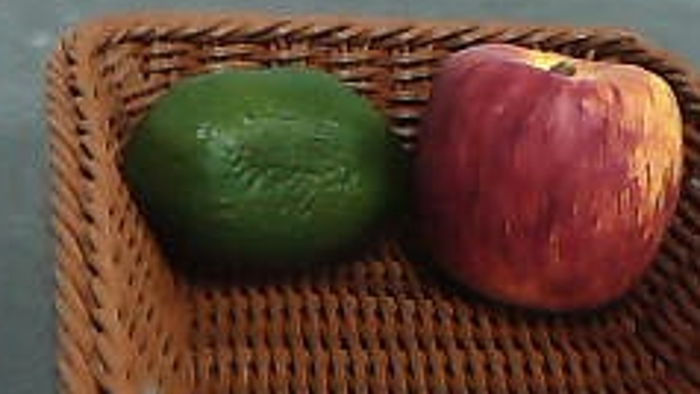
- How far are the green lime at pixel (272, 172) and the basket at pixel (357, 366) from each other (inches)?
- about 2.2 inches
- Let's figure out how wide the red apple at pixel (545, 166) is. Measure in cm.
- about 6.8 centimetres
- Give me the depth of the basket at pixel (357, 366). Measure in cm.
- about 34.9 centimetres
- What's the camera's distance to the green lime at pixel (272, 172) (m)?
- about 0.355 metres
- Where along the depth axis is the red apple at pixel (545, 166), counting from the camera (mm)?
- about 341 millimetres
